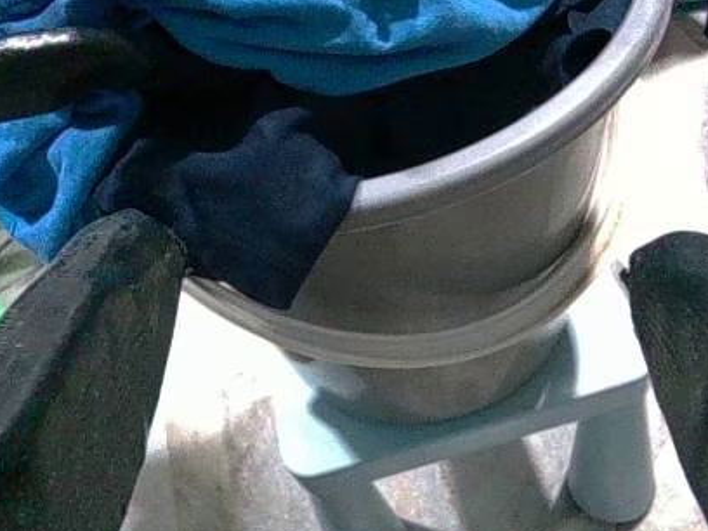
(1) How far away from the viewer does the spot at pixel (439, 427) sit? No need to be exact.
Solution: 53 cm
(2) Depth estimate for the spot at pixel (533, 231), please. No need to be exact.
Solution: 33 cm
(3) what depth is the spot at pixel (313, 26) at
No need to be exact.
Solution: 25 cm
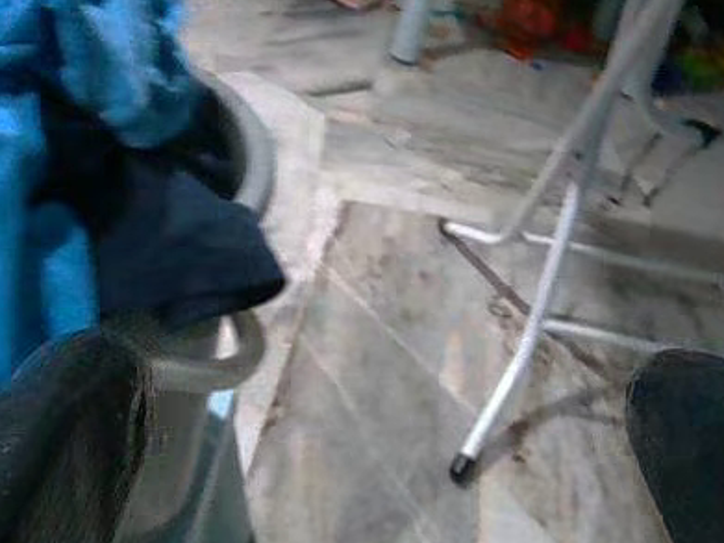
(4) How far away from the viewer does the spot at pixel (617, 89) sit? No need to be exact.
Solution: 93 cm
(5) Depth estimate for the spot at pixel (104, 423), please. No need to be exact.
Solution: 8 cm
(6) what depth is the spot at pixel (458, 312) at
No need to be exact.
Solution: 127 cm
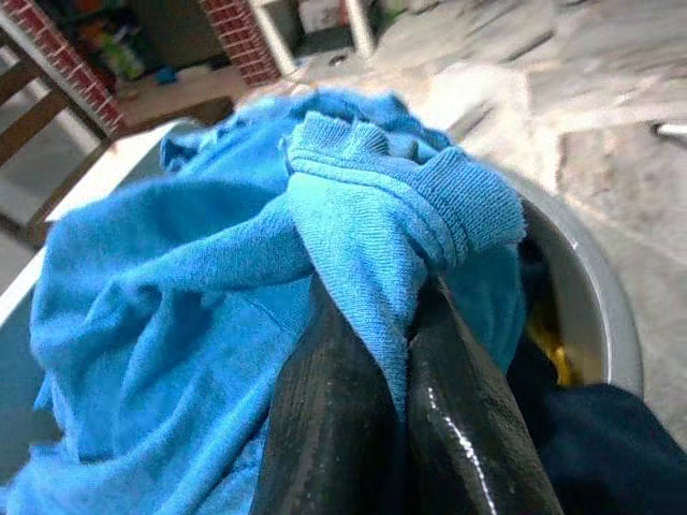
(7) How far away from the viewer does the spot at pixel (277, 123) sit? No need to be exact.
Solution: 19 cm
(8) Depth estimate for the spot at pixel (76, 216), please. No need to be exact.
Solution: 13 cm
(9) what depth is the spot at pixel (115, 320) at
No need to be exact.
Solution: 13 cm
